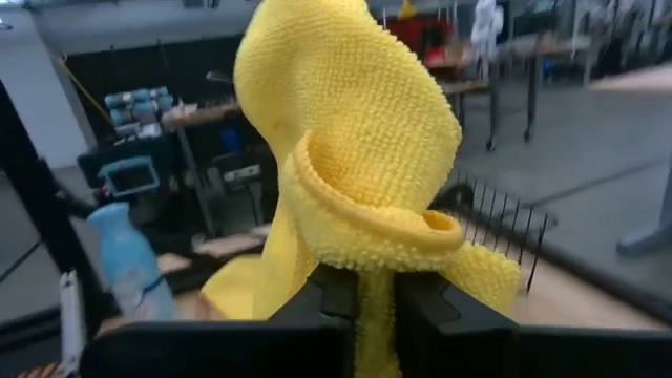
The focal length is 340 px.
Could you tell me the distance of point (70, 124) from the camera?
373.0 cm

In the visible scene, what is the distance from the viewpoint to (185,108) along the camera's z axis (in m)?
2.50

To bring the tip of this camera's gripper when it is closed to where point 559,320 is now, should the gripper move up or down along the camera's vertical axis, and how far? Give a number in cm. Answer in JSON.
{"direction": "down", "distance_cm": 15.3}

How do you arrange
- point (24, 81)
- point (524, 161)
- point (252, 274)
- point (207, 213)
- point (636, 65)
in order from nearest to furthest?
point (252, 274) → point (207, 213) → point (524, 161) → point (24, 81) → point (636, 65)

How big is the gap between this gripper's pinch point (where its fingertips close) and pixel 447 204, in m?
0.71

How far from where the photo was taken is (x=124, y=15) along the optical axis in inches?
146.23

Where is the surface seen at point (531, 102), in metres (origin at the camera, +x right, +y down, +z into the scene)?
(2.184, -0.991, 3.795)

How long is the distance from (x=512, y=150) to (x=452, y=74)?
103.9 centimetres

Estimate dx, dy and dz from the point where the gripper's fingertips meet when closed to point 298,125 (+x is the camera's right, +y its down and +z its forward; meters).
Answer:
(-0.024, -0.040, 0.005)

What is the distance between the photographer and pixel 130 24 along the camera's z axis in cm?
374.2

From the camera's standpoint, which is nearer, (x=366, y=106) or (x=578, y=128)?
(x=366, y=106)

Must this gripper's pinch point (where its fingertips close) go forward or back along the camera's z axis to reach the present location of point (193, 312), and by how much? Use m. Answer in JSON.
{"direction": "forward", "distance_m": 0.465}

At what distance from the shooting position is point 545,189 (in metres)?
2.48

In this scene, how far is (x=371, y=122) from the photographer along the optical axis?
10.1cm

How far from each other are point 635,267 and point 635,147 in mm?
1827

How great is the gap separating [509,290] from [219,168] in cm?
42.9

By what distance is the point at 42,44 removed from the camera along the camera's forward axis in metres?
3.53

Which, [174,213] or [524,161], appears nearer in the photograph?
[174,213]

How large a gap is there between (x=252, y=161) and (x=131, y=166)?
2138mm

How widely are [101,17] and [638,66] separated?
6.38 m

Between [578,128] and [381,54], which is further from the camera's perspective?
[578,128]

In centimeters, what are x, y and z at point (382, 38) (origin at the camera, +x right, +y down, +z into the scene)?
(1.4, -4.7, 10.4)

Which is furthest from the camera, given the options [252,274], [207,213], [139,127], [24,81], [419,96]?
[24,81]

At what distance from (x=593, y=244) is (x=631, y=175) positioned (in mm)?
1052

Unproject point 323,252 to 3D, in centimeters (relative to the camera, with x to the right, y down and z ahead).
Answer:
(-0.3, 1.5, 8.4)

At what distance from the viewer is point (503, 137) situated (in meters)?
3.77

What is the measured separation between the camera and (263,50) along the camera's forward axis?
0.11 m
